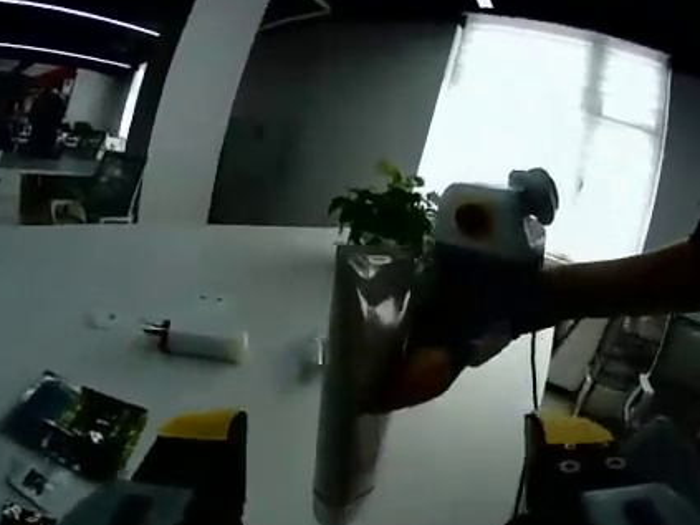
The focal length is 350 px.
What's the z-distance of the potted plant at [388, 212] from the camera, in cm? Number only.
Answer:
108.3
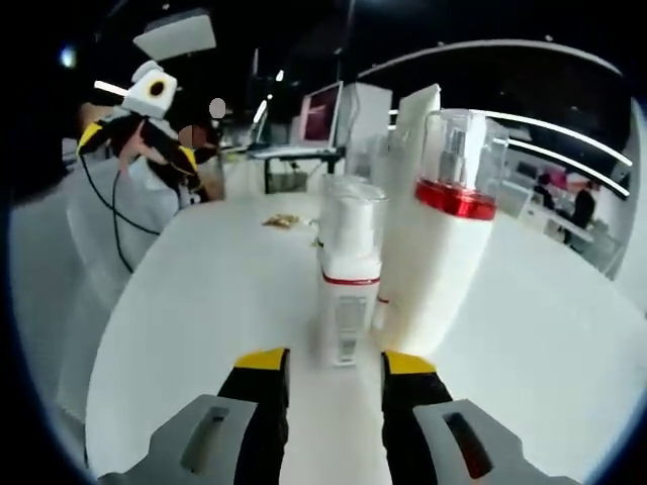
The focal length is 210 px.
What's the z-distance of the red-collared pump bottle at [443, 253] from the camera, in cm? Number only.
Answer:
9.1
